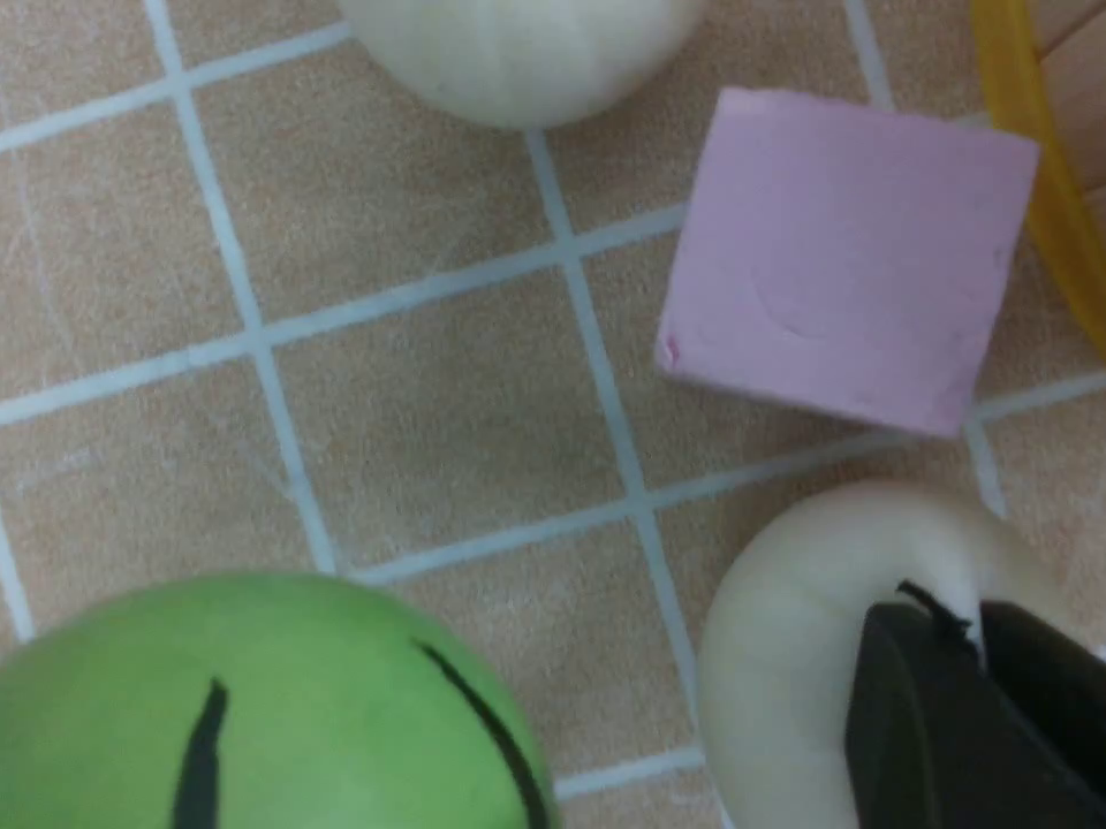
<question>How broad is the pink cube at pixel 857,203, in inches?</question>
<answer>1.4 in.</answer>
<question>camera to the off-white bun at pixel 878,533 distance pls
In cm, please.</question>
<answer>12.3 cm.</answer>
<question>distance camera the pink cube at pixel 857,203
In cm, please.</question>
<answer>11.4 cm.</answer>
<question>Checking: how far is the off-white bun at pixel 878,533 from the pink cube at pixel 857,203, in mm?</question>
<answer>39 mm.</answer>
